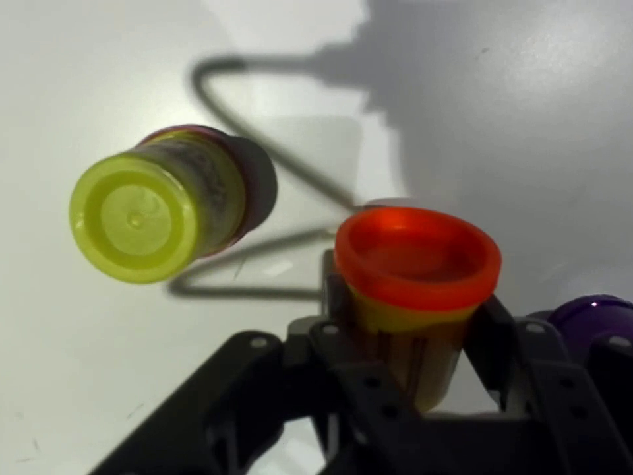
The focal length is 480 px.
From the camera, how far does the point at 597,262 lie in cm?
19.1

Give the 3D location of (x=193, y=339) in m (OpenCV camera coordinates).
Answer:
(-0.052, 0.043, 0.206)

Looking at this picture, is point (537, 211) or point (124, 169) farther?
point (537, 211)

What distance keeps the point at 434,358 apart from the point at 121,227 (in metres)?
0.102

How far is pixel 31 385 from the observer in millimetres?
214

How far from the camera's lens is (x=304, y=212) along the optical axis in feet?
0.628

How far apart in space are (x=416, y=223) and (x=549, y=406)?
0.311ft

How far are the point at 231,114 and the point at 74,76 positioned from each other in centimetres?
6.0

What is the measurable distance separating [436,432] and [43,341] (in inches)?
7.41

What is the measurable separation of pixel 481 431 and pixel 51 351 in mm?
189

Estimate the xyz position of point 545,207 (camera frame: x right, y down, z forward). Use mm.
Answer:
(89, -12, 187)

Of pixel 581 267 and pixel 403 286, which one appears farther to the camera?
pixel 581 267

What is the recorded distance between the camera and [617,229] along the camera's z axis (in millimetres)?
188

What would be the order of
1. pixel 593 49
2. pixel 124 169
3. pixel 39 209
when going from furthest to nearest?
pixel 39 209, pixel 593 49, pixel 124 169

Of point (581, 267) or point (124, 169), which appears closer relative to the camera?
point (124, 169)

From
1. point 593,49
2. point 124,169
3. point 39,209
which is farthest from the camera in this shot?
point 39,209

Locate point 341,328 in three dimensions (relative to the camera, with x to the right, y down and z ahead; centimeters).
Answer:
(0.6, 2.4, 12.7)

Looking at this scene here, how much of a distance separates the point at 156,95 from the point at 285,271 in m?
0.084

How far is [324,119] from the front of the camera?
183mm

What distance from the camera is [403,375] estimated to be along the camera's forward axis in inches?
6.09

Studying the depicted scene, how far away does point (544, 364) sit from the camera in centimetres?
10.4

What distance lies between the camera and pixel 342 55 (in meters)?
0.177

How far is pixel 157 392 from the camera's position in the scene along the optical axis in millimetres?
212
